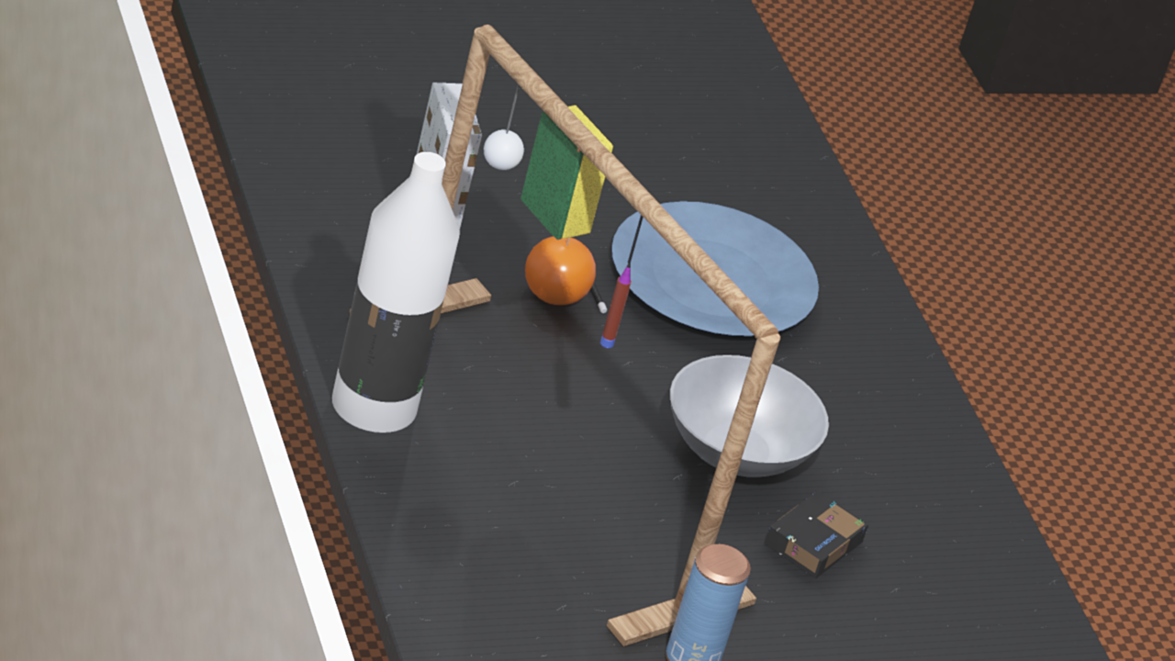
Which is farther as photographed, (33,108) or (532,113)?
(532,113)

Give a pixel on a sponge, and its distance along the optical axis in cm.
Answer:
(563,180), 339.4 cm

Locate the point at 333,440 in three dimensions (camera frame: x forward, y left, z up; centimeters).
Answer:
(348.1, 25.5, -11.0)

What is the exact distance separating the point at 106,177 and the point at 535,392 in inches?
22.60

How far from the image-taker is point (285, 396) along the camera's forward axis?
454.6cm

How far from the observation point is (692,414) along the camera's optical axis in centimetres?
361.1

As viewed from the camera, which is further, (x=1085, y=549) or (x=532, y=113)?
(x=1085, y=549)

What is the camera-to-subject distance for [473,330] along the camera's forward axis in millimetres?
3665

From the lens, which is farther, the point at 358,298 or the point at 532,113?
the point at 532,113

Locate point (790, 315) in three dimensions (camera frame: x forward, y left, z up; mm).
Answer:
(3779, -222, 17)

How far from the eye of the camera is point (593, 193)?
340.9cm

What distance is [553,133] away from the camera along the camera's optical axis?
3392mm

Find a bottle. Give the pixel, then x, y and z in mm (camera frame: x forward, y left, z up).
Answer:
(397, 302), at (3402, 186, 27)

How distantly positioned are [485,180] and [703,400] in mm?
422

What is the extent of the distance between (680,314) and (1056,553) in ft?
3.55

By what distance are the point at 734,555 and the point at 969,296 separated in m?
1.84

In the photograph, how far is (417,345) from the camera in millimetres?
3445

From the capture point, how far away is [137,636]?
10.395 ft

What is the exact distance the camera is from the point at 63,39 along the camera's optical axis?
11.199 feet
